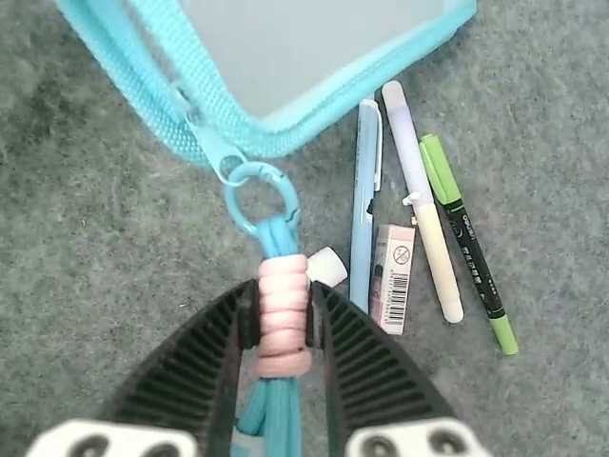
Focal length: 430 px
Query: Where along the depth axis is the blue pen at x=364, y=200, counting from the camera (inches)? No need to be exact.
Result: Approximately 9 in
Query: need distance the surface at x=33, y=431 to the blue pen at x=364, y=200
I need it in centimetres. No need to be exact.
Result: Approximately 20 cm
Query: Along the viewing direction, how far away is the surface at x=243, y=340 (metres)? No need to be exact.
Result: Approximately 0.11 m
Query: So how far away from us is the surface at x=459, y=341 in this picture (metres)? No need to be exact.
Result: Approximately 0.26 m
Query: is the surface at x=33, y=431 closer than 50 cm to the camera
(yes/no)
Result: Yes
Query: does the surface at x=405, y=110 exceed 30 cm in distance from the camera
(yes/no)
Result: No
